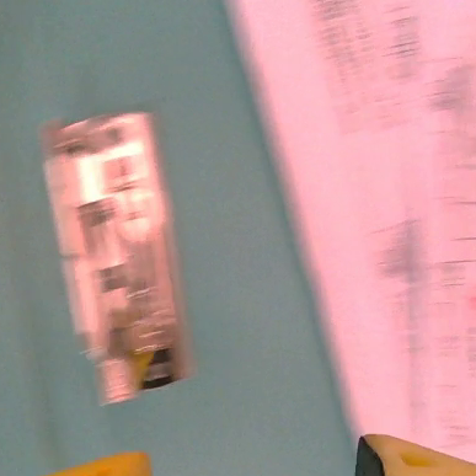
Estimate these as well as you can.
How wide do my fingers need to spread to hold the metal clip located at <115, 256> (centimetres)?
Looks like 4.0cm.
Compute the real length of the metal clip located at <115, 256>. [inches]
Around 3.9in long.
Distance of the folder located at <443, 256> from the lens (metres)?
Somewhere near 0.208m.
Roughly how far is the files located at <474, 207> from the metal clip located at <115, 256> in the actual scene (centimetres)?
Around 15.4cm, point to point.
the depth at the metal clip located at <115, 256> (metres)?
Its depth is about 0.174m.
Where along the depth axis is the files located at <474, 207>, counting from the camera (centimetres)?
Roughly 21.1cm from the viewpoint.
